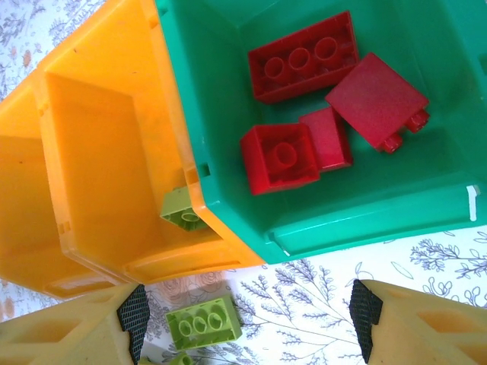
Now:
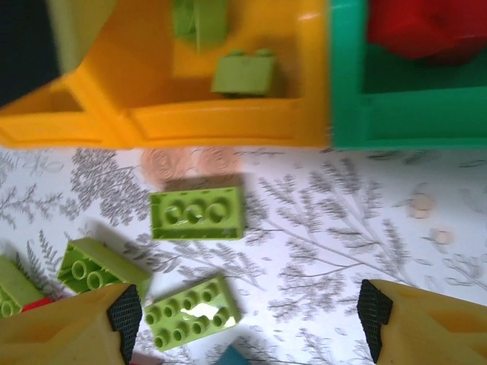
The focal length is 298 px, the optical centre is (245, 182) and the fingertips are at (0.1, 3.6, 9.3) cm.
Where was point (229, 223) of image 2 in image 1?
[226, 327]
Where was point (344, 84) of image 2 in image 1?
[244, 234]
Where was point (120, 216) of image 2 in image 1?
[152, 331]
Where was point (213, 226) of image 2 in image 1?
[216, 332]
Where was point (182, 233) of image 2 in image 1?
[196, 342]
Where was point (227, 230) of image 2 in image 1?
[227, 333]
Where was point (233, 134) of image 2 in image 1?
[201, 266]
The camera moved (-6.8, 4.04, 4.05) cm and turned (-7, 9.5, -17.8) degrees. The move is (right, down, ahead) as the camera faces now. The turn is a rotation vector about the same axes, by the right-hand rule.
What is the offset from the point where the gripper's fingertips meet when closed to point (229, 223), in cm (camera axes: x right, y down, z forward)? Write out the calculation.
Same point in image 1: (226, 327)
Lens distortion: small
With the camera's turn undone = (226, 327) rotated by (7, -9.5, 17.8) degrees = (140, 269)
Disparity in x = 140 - 229 = -89 px
Pixels from centre = 140 - 245 = -105 px
Depth = (focal length · move right - pixels from centre · move ahead) / disparity = (298 · (-6.8) - (-105) · 4.05) / (-89) = (-2026.4 - (-425.25)) / (-89) = -1601.15 / (-89) = 18.0 cm
Right of the camera = (x - centre x) · depth / focal length = (229 - 245) · 18.0 / 298 = -1.0 cm
Down from the camera = (y - centre y) · depth / focal length = (223 - 182) · 18.0 / 298 = 2.5 cm
From the fingertips = (right, down, depth) - fingertips = (-1.0, 2.5, 18.0) - (0.1, 3.6, 9.3) = (-1.1, -1.1, 8.7) cm
Between the fingers? no
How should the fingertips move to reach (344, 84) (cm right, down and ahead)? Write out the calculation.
Same point in image 1: (244, 234)
Lens distortion: small
With the camera's turn undone = (244, 234) rotated by (7, -9.5, 17.8) degrees = (185, 188)
Disparity in x = 185 - 344 = -159 px
Pixels from centre = 185 - 245 = -60 px
Depth = (focal length · move right - pixels from centre · move ahead) / disparity = (298 · (-6.8) - (-60) · 4.05) / (-159) = (-2026.4 - (-243)) / (-159) = -1783.4 / (-159) = 11.2 cm
Right of the camera = (x - centre x) · depth / focal length = (344 - 245) · 11.2 / 298 = 3.7 cm
Down from the camera = (y - centre y) · depth / focal length = (84 - 182) · 11.2 / 298 = -3.7 cm
From the fingertips = (right, down, depth) - fingertips = (3.7, -3.7, 11.2) - (0.1, 3.6, 9.3) = (3.6, -7.3, 1.9) cm
Between the fingers? no
